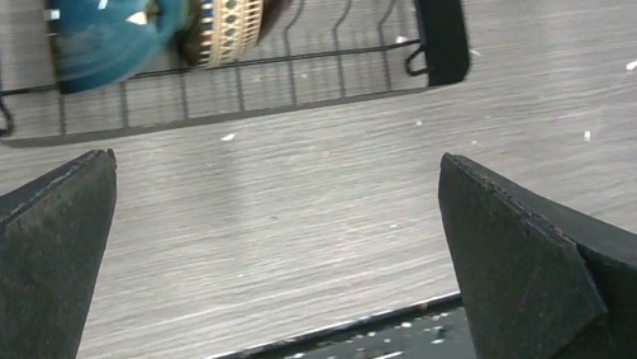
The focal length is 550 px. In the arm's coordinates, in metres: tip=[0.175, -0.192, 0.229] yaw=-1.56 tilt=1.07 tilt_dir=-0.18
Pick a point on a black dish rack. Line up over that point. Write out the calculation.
Black dish rack: at (365, 42)
Spot straight below the gripper: (171, 185)
Offset right in the picture: about 0.135 m
Offset up in the picture: about 0.105 m
Picture right, in the arm's axes = (cos(yaw), sin(yaw)) = (cos(-1.56), sin(-1.56)) = (0.011, -1.000)
Picture up, in the arm's axes = (-sin(yaw), cos(yaw)) = (1.000, 0.011)
Move = offset right * picture right + offset up * picture up = 0.135 * (0.011, -1.000) + 0.105 * (1.000, 0.011) = (0.106, -0.134) m
Goal = tip + move = (0.175, -0.192) + (0.106, -0.134) = (0.281, -0.326) m
Length of the move = sqrt(0.106^2 + (-0.134)^2) = 0.171 m
Lined up to begin with (within 0.02 m)? 0.171 >= 0.02, so no
